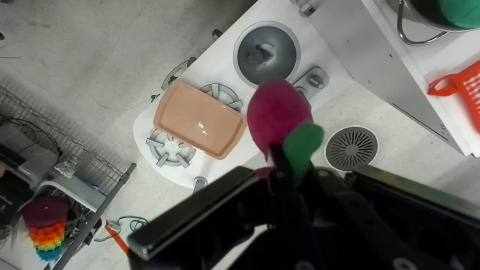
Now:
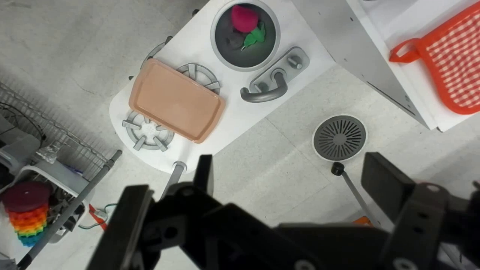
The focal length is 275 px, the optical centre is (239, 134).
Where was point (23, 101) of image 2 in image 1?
[41, 117]
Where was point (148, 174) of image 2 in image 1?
[162, 186]
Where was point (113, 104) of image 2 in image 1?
[137, 122]
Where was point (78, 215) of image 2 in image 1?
[95, 229]
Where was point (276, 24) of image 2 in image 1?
[297, 45]
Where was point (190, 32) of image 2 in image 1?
[213, 53]
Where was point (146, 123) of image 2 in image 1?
[168, 141]
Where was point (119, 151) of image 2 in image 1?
[133, 164]
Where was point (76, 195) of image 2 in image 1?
[94, 209]
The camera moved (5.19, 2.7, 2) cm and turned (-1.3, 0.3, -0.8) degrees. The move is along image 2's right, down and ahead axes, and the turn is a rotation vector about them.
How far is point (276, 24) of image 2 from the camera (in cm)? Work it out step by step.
In image 1: (297, 45)
Lens distortion: small
Without the rotation = (297, 45) rotated by (1.3, -0.3, 0.8) degrees = (297, 39)
Parallax in x = 297 − 276 = 21 px
Pixels from centre = 297 − 239 = 58 px
Depth = (focal length × move right − pixels from centre × move ahead) / parallax = (275 × 5.19 − 58 × 2) / 21 = (1427.25 − 116) / 21 = 1311.25 / 21 = 62.4 cm
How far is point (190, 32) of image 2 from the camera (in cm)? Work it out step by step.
In image 1: (213, 53)
Lens distortion: small
Without the rotation = (213, 53) rotated by (1.3, -0.3, 0.8) degrees = (213, 46)
Parallax in x = 213 − 190 = 23 px
Pixels from centre = 213 − 239 = -26 px
Depth = (focal length × move right − pixels from centre × move ahead) / parallax = (275 × 5.19 − (-26) × 2) / 23 = (1427.25 − (-52)) / 23 = 1479.25 / 23 = 64.3 cm
